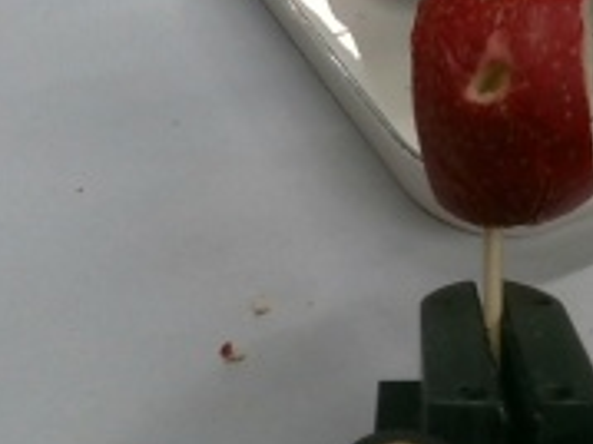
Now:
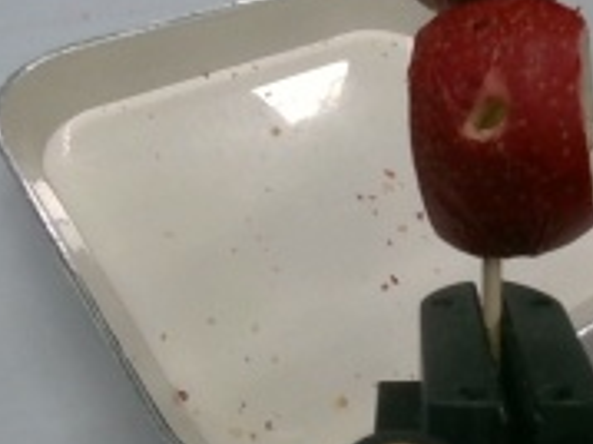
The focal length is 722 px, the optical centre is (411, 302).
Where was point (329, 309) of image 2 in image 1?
hidden
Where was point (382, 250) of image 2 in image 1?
hidden
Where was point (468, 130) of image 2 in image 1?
moved
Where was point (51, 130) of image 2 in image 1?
out of view
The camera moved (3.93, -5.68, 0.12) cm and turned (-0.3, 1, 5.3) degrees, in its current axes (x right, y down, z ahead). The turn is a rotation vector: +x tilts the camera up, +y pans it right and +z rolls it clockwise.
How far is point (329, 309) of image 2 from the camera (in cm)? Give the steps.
Same point in image 1: hidden, so can't triangulate
Estimated depth ≈ 18.1 cm
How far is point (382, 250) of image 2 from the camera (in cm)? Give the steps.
Same point in image 1: hidden, so can't triangulate
Estimated depth ≈ 19.4 cm
